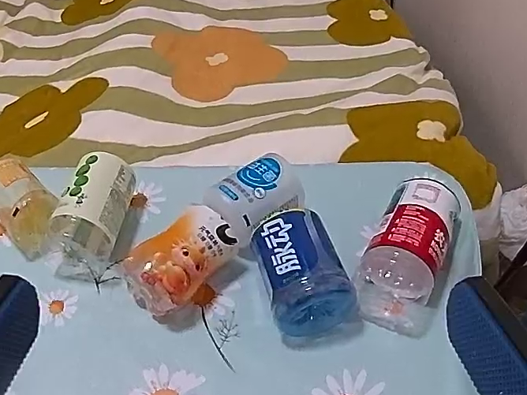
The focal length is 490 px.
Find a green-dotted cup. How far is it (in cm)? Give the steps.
Pixel: (93, 218)
Edges: (58, 202), (124, 223)
Size in pixels = sqrt((124 - 58)**2 + (223 - 202)**2) = 69 px
Physical size ~ 6.1 cm
Distance = focal length * physical size / size in pixels = 490 * 6.1 / 69 = 43.3 cm
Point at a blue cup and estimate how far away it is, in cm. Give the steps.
Pixel: (302, 277)
Edges: (267, 287), (341, 263)
Size in pixels = sqrt((341 - 267)**2 + (287 - 263)**2) = 78 px
Physical size ~ 5.7 cm
Distance = focal length * physical size / size in pixels = 490 * 5.7 / 78 = 35.8 cm
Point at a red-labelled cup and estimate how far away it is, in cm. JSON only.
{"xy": [406, 258], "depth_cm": 34.9}
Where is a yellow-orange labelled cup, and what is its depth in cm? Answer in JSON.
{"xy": [16, 208], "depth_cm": 40.5}
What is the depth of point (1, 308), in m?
0.092
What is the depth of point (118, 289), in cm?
40.3
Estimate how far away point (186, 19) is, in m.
1.157
